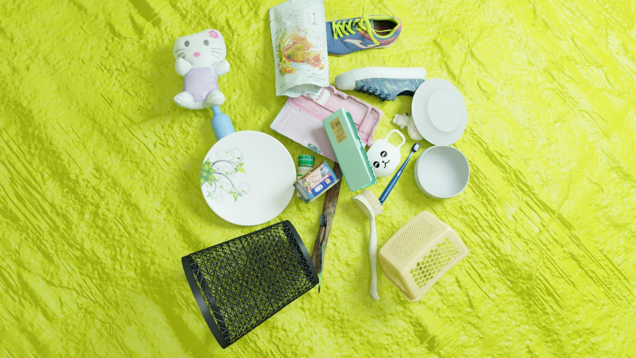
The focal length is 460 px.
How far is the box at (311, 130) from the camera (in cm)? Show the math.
Opposite edges: (286, 100), (372, 143)
True size: about 23.7 cm
Apparent size = sqrt((372 - 286)^2 + (143 - 100)^2) = 96 px
Distance from the camera = focal length * true size / apparent size = 460 * 23.7 / 96 = 113.6 cm
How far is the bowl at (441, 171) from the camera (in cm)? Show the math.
Opposite edges: (414, 171), (469, 171)
True size: about 13.8 cm
Apparent size = 469 - 414 = 55 px
Distance from the camera = focal length * true size / apparent size = 460 * 13.8 / 55 = 115.4 cm
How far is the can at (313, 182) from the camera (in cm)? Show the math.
Opposite edges: (299, 194), (333, 170)
True size: about 9.8 cm
Apparent size = sqrt((333 - 299)^2 + (194 - 170)^2) = 42 px
Distance from the camera = focal length * true size / apparent size = 460 * 9.8 / 42 = 107.3 cm
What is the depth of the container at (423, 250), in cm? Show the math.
Opposite edges: (391, 281), (450, 226)
True size: about 19.2 cm
Apparent size = sqrt((450 - 391)^2 + (281 - 226)^2) = 81 px
Distance from the camera = focal length * true size / apparent size = 460 * 19.2 / 81 = 109.0 cm
